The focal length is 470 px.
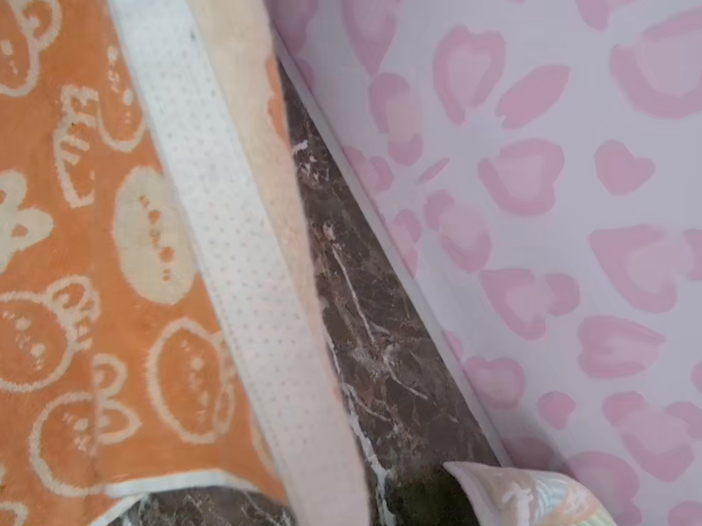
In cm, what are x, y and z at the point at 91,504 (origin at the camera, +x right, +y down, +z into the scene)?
(-13.3, 11.6, 22.9)

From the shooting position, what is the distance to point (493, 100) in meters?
0.376

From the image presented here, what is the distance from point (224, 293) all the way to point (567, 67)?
33.6 cm

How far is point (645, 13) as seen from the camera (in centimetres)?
30.7

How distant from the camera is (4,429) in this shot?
0.219 m

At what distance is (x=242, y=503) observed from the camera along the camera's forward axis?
10.92 inches

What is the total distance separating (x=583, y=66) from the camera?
33.4 centimetres

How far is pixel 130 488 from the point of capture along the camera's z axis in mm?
233

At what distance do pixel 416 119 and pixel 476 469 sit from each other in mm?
268

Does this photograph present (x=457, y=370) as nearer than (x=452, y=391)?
No

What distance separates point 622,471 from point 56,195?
0.463 m

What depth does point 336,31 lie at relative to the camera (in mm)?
442

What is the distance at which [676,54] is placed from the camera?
0.303m

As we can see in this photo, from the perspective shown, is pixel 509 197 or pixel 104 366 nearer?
pixel 104 366

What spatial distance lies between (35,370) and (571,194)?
1.184 ft

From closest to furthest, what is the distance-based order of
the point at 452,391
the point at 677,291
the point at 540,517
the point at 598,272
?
the point at 540,517 → the point at 677,291 → the point at 598,272 → the point at 452,391

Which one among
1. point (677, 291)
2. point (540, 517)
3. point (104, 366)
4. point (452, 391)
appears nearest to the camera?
point (104, 366)

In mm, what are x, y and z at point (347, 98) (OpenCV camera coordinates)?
(-4, -140, 455)

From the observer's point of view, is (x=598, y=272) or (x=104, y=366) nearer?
(x=104, y=366)

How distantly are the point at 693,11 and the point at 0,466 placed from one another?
1.426ft

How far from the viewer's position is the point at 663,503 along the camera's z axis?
38.6cm

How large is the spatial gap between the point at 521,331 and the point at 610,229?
11.1cm

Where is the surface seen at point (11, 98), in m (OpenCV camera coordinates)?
(-0.174, -0.078, 0.246)
